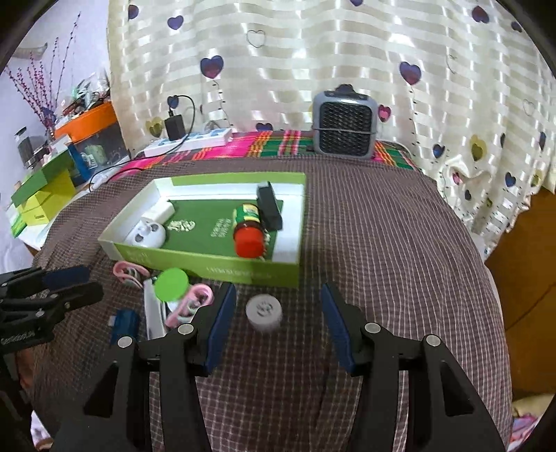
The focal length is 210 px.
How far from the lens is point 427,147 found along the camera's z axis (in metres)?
0.43

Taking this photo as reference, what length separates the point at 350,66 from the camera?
0.36 meters

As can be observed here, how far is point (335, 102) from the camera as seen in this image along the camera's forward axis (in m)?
0.30

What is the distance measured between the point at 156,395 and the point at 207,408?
0.144ft

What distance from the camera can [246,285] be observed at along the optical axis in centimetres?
18.7

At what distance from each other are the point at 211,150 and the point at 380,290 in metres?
0.45

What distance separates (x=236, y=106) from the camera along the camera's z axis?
1.589 ft

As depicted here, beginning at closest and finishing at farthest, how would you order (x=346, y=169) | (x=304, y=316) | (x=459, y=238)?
1. (x=304, y=316)
2. (x=459, y=238)
3. (x=346, y=169)

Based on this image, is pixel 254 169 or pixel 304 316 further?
pixel 254 169

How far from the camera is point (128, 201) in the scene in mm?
321

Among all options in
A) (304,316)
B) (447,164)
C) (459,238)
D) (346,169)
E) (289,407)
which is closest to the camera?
(289,407)

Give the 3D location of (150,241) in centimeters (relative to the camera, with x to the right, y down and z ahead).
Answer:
(-14.5, 0.9, 21.4)

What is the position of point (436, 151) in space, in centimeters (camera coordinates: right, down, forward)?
(44.2, -22.6, 43.6)

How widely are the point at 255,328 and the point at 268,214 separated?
11.4 centimetres

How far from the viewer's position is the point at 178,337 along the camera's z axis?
69 millimetres

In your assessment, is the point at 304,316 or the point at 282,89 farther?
the point at 282,89

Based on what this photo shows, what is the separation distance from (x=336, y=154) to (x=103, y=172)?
2.155ft

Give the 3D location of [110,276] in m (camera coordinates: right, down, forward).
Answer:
(-0.203, 0.053, 0.198)

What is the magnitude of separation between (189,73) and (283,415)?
0.69 meters

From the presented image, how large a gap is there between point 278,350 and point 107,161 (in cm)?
71.8

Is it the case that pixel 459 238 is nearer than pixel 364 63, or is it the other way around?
pixel 459 238

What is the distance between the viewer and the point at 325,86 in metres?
0.41

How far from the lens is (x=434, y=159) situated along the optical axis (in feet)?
1.49
